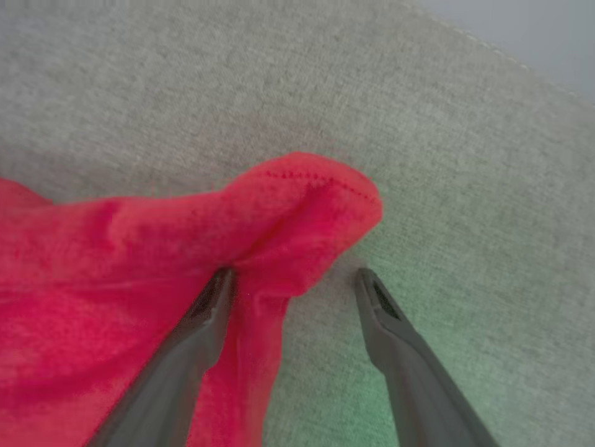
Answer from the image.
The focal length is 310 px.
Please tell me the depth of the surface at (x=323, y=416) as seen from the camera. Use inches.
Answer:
4.1 inches.
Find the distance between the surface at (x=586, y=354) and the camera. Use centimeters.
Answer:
11.5 centimeters.
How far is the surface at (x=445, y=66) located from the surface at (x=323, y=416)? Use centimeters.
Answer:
13.9 centimeters.
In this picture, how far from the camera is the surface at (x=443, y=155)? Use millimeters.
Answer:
118 millimeters.
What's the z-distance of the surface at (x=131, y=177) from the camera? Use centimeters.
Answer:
10.5 centimeters.
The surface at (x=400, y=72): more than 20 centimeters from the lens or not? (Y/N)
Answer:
N.
